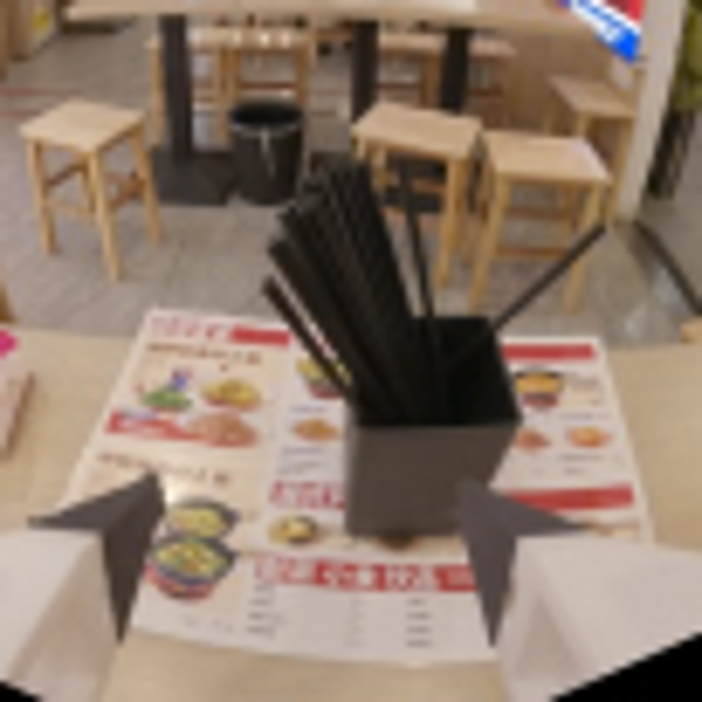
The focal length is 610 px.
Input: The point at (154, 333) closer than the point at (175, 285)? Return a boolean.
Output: true
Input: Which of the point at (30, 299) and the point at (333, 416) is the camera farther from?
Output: point at (30, 299)
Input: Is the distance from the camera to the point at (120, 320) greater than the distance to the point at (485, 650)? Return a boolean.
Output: true
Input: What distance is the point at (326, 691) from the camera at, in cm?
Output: 31.2
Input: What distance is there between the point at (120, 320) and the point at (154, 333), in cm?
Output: 117.2
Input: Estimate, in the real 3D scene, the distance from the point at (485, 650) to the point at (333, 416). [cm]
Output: 21.3
